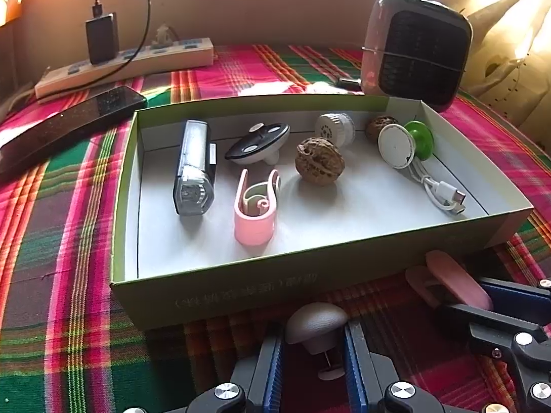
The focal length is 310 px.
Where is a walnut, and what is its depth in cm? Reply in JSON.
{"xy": [319, 161], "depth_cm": 18.3}
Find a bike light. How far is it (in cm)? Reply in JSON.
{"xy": [193, 169], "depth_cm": 15.0}
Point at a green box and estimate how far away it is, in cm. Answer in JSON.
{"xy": [221, 292], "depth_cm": 11.5}
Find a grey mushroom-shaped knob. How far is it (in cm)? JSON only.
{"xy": [316, 321], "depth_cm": 11.2}
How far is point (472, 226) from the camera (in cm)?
15.0
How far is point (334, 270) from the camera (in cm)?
13.1
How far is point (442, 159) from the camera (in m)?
0.244
